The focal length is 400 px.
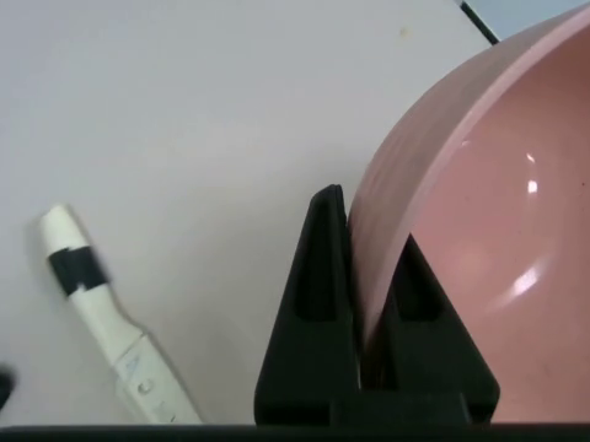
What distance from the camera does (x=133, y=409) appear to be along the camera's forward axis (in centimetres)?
22.8

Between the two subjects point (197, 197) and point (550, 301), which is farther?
point (197, 197)

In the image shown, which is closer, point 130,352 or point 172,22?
point 130,352

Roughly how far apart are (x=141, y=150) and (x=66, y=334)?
0.471 feet

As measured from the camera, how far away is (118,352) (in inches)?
9.20

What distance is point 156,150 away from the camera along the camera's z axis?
321 millimetres

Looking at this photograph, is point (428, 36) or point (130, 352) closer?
point (130, 352)

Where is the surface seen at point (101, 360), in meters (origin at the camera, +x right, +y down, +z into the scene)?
(-0.112, 0.081, 0.239)

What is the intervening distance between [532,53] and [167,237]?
25.9 cm

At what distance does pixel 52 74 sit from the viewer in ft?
1.073

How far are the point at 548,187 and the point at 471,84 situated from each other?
9.3cm

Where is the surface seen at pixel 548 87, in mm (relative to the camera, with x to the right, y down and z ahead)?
(83, -44, 125)

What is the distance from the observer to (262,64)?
40.8 centimetres

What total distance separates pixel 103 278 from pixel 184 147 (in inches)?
4.87

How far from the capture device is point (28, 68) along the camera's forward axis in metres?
0.324

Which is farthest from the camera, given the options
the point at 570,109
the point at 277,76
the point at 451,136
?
the point at 277,76

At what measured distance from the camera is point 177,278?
0.276 m

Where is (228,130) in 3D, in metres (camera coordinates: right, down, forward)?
(-0.058, -0.078, 0.351)

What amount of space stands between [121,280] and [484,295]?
8.58 inches

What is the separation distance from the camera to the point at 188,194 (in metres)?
0.310

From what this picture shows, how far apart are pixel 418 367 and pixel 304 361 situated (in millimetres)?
19

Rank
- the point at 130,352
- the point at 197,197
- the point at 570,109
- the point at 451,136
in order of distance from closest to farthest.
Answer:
the point at 451,136, the point at 570,109, the point at 130,352, the point at 197,197

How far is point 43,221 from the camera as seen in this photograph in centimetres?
25.8
